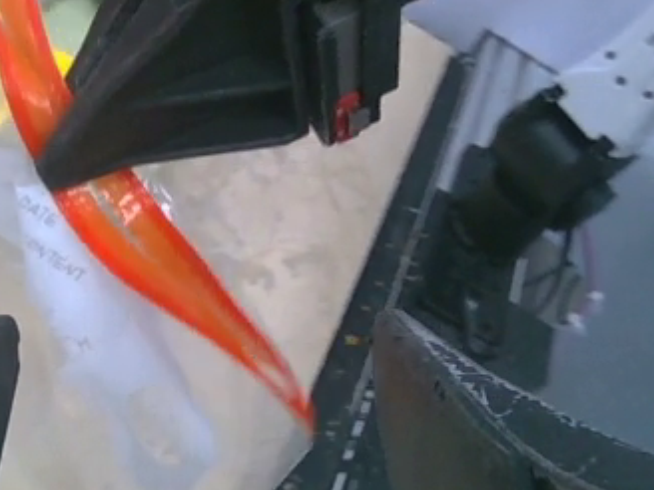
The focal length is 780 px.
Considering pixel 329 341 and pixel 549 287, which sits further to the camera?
pixel 549 287

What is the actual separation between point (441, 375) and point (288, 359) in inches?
15.68

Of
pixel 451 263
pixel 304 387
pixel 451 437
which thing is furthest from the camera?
pixel 451 263

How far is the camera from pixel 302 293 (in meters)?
0.541

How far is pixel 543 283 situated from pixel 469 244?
2.75 inches

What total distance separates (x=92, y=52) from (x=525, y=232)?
17.56 inches

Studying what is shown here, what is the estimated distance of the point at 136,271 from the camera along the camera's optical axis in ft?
0.763

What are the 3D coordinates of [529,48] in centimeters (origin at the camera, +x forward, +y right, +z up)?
(84.5, 21.4, 21.0)

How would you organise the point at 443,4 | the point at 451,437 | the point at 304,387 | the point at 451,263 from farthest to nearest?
the point at 443,4, the point at 451,263, the point at 304,387, the point at 451,437

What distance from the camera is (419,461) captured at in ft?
0.409

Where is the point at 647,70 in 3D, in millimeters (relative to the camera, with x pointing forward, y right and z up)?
(484, 191, 105)

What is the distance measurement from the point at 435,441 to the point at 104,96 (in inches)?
5.21

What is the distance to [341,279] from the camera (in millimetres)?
565

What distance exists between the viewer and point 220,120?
0.228 meters

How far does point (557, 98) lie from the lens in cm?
52.6

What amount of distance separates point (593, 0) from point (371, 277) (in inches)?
16.24

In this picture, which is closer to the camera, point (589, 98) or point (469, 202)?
point (589, 98)

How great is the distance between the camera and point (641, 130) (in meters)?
0.504

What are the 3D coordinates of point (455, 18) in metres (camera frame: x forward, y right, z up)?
(0.847, 0.138, 0.245)

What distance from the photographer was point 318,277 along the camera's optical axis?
0.556 metres

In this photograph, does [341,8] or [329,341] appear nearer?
[341,8]

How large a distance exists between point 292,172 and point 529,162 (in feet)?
0.572

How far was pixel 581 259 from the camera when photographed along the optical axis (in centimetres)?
69.8
